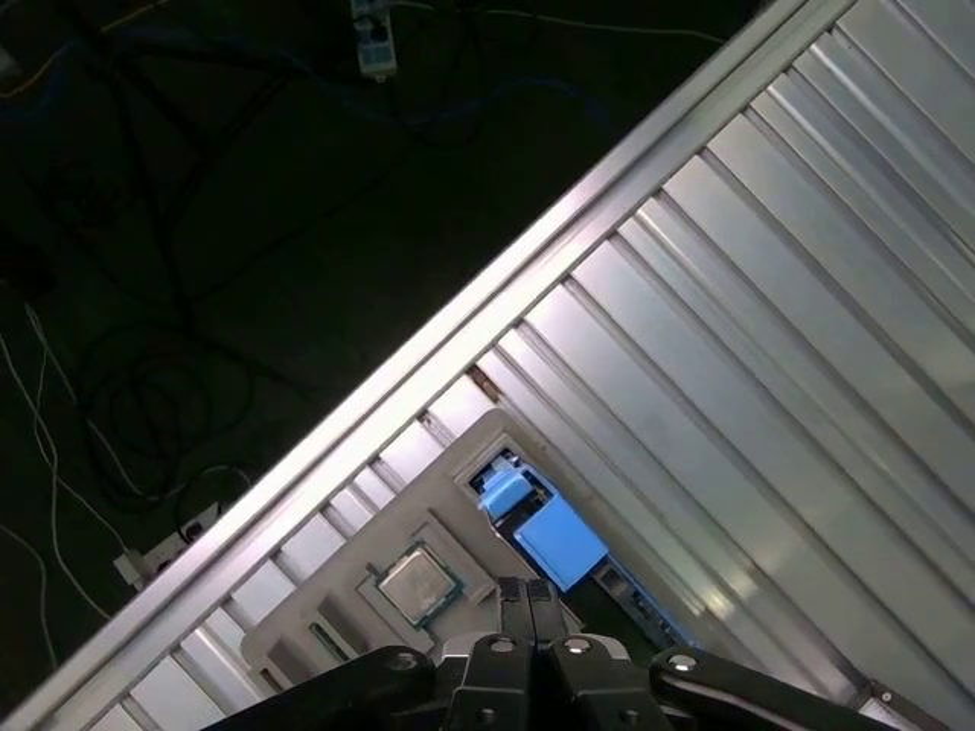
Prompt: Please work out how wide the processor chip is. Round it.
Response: 3 centimetres

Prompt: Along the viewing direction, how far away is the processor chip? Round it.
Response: 34 centimetres

